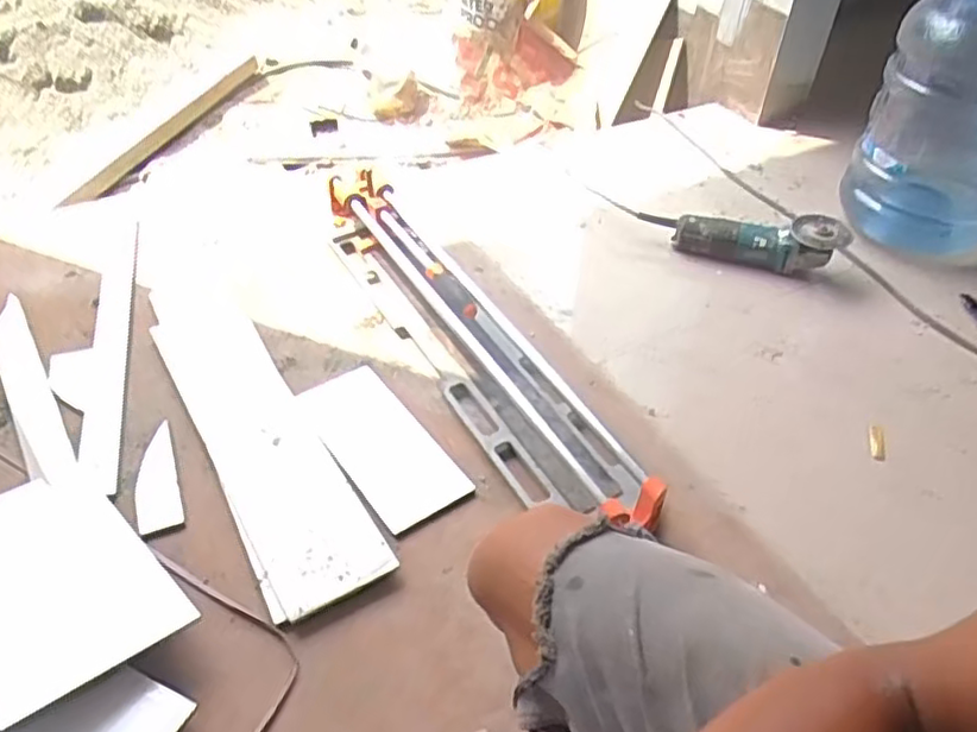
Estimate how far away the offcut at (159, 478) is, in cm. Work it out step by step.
Edge pixels: (162, 421), (180, 526)
Physical size ≈ 12.1 cm
Size in pixels = sqrt((180 - 162)^2 + (526 - 421)^2) = 107 px
Focal length ≈ 760 px
Distance = focal length * physical size / size in pixels = 760 * 12.1 / 107 = 85.9 cm
